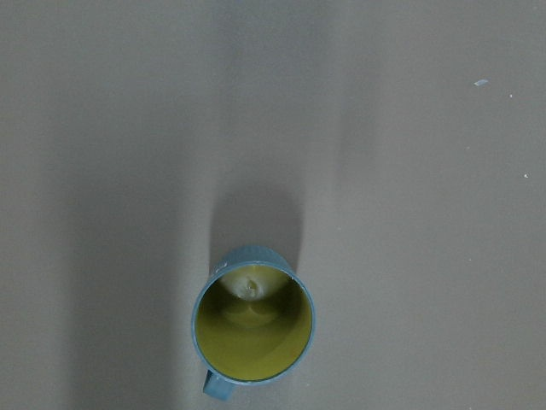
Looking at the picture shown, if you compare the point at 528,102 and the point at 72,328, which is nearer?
the point at 72,328

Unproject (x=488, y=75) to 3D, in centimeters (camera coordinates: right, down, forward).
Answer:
(20.1, -12.0, 36.9)

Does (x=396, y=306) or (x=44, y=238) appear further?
(x=396, y=306)

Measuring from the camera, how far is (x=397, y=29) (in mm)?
360

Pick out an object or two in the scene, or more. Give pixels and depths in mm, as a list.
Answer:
- cup [253, 325]: 355 mm

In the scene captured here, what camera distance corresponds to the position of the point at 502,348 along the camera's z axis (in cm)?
37.9

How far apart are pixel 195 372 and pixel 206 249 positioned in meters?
0.111

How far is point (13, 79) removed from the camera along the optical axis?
33.3 centimetres

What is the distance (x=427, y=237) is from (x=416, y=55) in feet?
0.552

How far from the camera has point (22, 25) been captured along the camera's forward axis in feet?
1.090

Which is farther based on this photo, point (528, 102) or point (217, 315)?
point (528, 102)

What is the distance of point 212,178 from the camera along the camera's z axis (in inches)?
13.78

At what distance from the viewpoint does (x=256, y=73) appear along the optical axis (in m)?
0.350

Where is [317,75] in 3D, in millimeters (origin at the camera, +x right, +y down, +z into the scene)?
(39, -115, 355)

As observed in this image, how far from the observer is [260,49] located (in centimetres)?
35.0

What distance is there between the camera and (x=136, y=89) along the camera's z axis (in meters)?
0.342

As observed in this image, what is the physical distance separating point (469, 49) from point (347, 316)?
273 mm

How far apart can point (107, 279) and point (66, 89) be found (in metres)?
0.167
